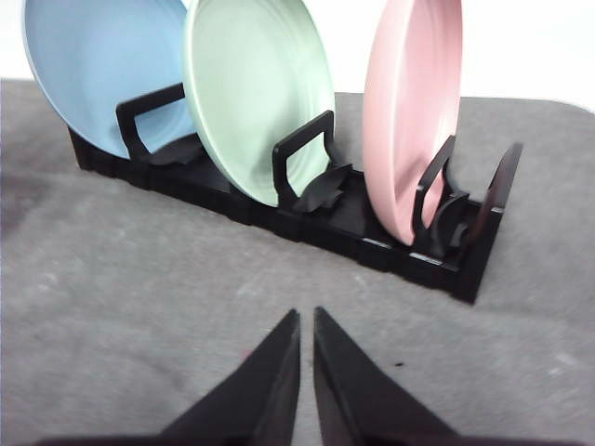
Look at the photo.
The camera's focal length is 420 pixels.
Input: Please tell me the depth of the green plate @ x=256, y=98 as seen from the camera. (Unit: mm)
Output: 374 mm.
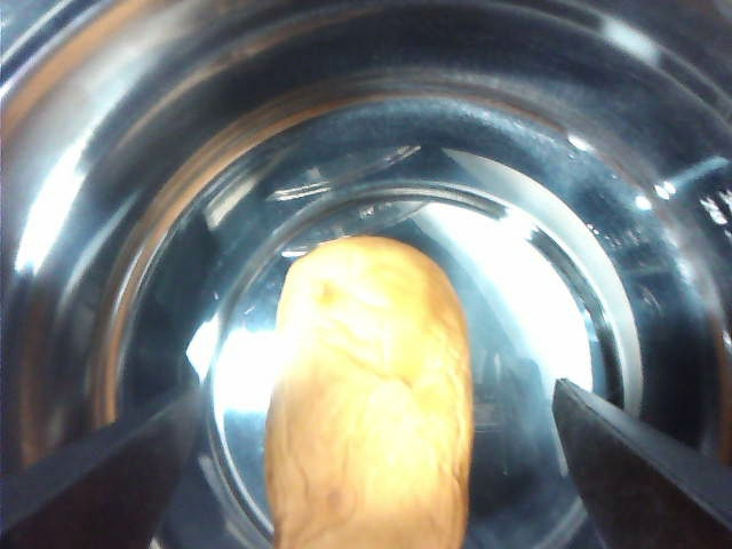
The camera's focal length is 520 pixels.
Input: Please tell me the depth of the potato @ x=372, y=424 as seen from the camera. (Unit: mm)
Output: 107 mm.
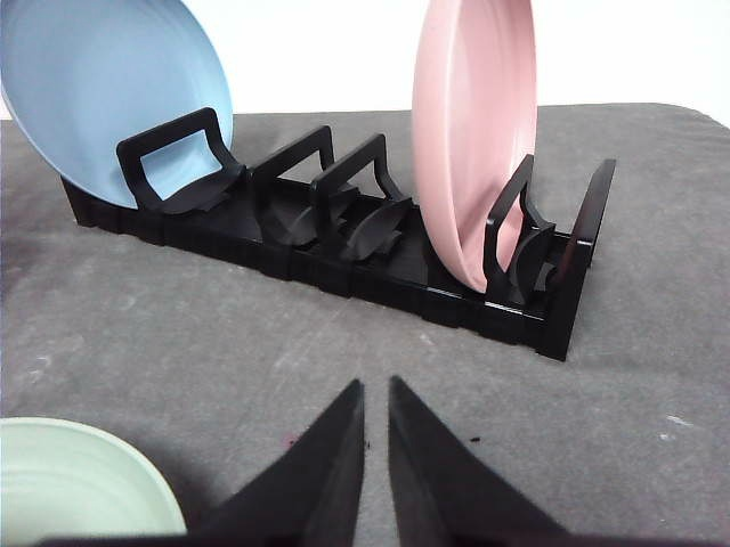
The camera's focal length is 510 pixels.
Input: Please tell me the depth of pixel x=293, y=288 as seen from the camera. (Unit: mm)
Output: 358 mm.
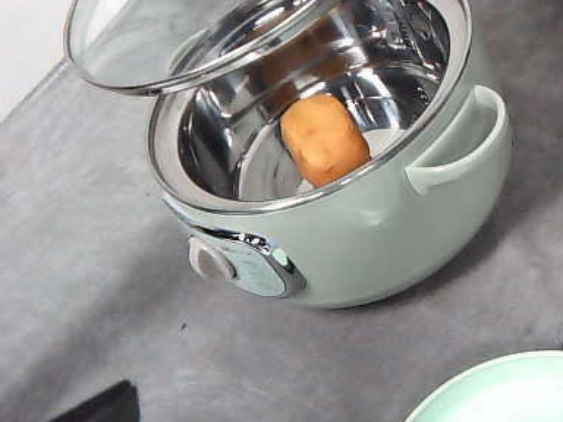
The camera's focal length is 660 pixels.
Input: Please tell me the depth of pixel x=399, y=179 as seen from the camera. (Unit: mm)
Output: 379 mm.
